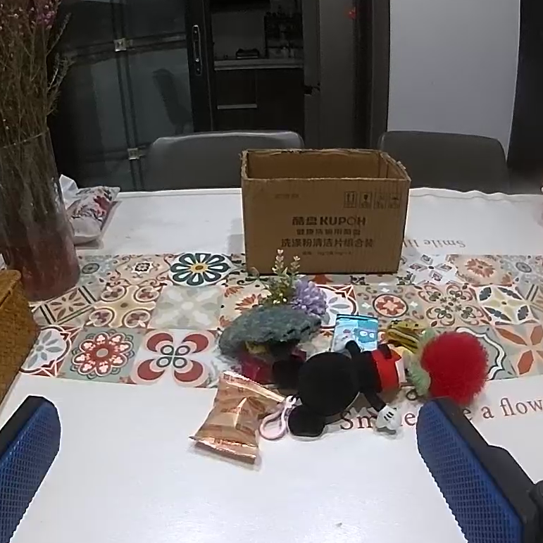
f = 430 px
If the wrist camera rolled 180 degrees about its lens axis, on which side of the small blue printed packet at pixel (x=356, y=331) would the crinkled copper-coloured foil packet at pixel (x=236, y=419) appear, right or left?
right
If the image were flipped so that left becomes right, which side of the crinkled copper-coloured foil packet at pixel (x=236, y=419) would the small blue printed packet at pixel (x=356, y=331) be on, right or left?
left
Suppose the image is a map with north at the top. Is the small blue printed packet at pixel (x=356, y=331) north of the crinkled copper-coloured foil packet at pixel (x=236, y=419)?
yes
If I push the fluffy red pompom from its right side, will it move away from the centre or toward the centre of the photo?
toward the centre
